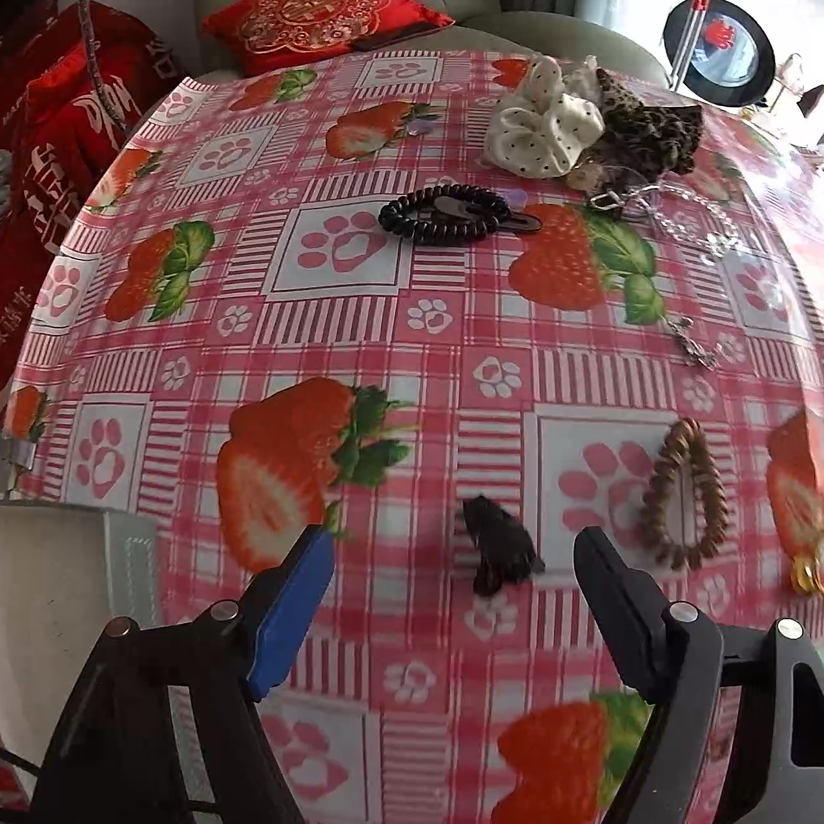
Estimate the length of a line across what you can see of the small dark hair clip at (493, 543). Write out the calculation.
Real size ≈ 3.5 cm
Edges: (472, 497), (512, 584)
Size in pixels = √((512 - 472)² + (584 - 497)²) = 96 px
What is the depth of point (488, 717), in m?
0.122
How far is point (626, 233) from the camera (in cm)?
19.1
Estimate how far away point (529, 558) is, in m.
0.134
